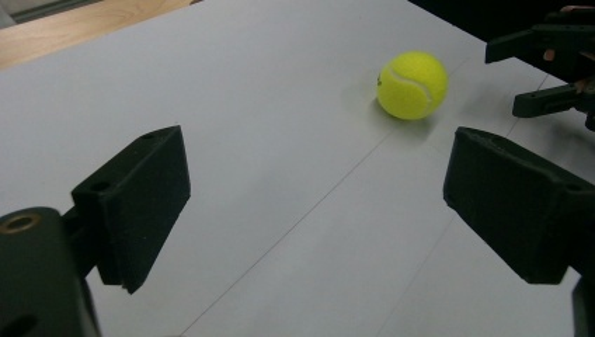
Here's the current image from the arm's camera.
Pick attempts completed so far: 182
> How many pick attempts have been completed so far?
182 pick attempts have been completed so far.
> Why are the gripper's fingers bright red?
They aren't red; the gripper's fingers are black or very dark.
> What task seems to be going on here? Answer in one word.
Grasping
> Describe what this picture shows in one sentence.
A yellow-green tennis ball sits on a pale, flat surface with thin lines across it, with dark gripper fingers at the left and right and more dark parts at the upper right.
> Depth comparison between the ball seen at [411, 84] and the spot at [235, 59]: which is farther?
The spot at [235, 59]
